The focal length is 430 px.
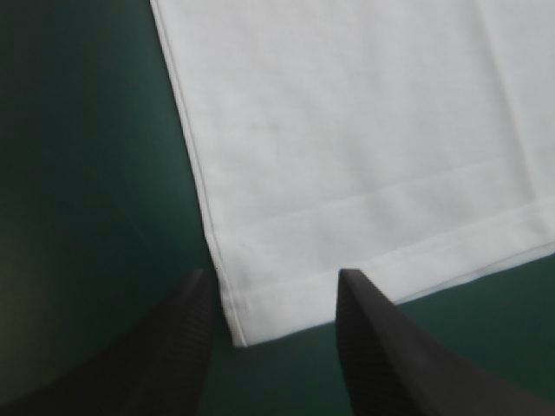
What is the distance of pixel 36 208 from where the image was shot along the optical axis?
0.168 meters

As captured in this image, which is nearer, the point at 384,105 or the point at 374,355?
the point at 374,355

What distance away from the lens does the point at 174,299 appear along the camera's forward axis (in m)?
0.097

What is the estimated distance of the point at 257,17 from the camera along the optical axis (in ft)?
0.642

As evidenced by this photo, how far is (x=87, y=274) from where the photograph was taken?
0.558 feet

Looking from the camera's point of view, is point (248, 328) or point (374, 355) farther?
point (248, 328)

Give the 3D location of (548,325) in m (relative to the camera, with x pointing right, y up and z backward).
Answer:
(0.134, -0.068, -0.212)

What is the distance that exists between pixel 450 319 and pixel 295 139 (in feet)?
0.363

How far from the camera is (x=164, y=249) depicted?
0.177 m

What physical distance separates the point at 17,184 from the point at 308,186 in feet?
0.385

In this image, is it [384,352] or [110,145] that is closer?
[384,352]

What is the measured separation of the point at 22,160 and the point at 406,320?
153 mm

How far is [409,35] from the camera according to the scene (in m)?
0.209

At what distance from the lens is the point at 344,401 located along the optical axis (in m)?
0.187

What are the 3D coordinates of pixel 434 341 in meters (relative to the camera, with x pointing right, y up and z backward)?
(0.030, -0.029, -0.081)

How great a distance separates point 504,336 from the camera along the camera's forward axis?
0.206 metres

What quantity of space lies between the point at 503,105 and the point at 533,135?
2.3 cm
